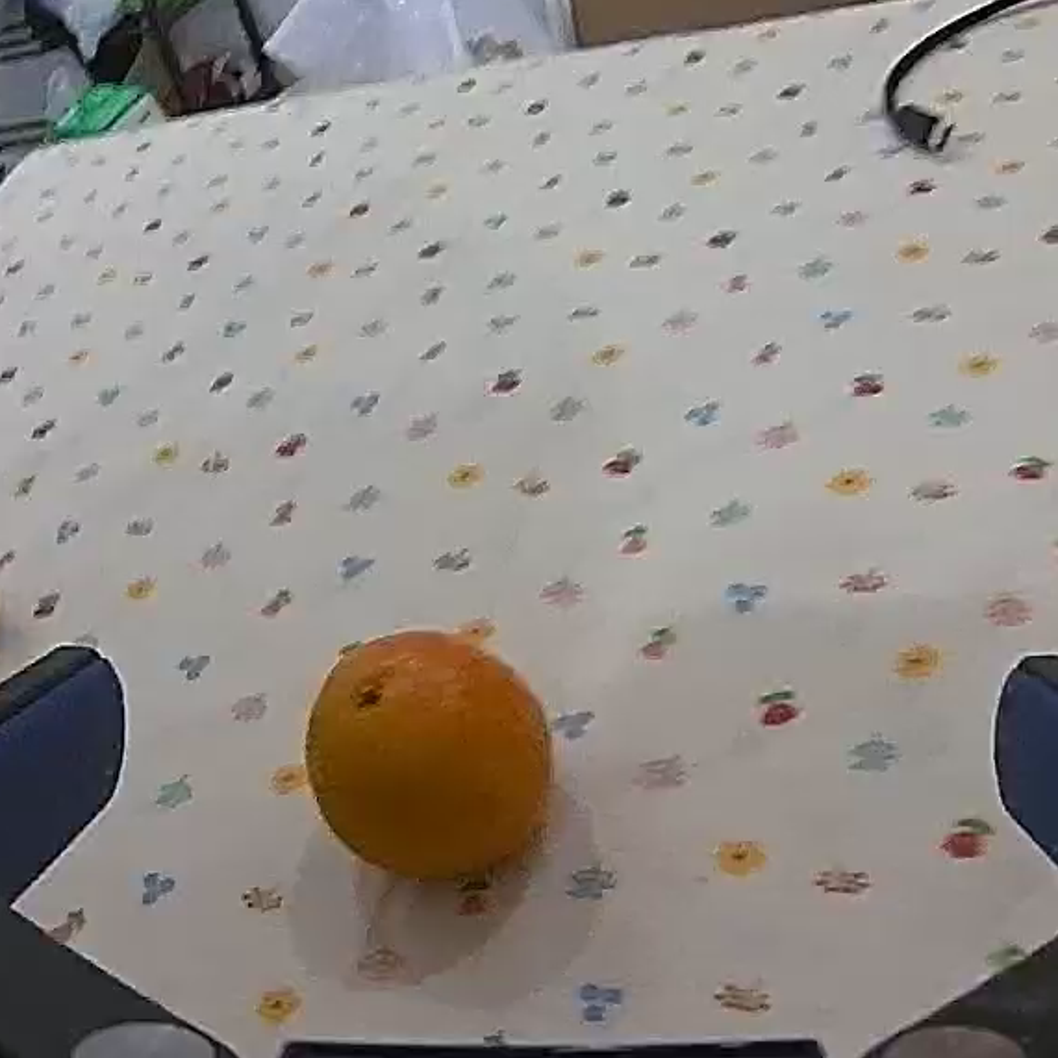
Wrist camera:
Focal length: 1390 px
open gripper how much for the orange seen at <425, 732> in millimeters?
40 mm

